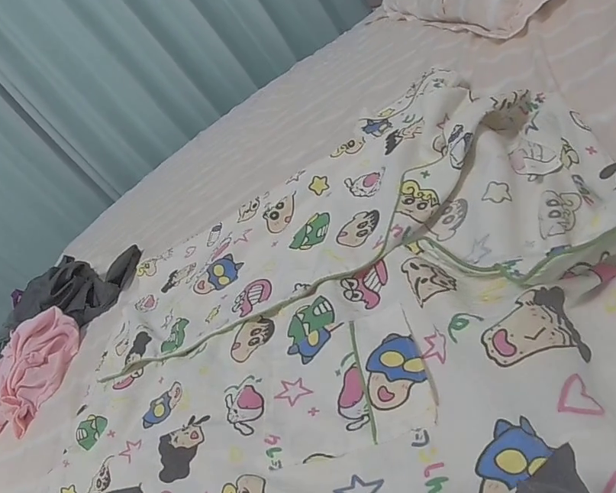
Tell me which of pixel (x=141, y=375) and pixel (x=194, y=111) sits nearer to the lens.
pixel (x=141, y=375)

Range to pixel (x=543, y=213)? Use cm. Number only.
23.7

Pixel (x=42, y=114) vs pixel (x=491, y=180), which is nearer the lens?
pixel (x=491, y=180)

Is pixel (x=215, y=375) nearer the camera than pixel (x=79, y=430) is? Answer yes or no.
Yes.

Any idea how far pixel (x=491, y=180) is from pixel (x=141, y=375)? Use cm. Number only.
38.0

